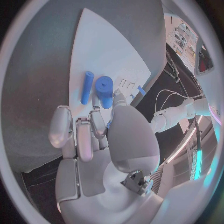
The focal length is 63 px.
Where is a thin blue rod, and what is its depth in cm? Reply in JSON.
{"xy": [87, 87], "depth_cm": 9.1}
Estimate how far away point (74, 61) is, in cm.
6.5
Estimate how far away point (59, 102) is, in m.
0.091
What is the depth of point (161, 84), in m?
0.556
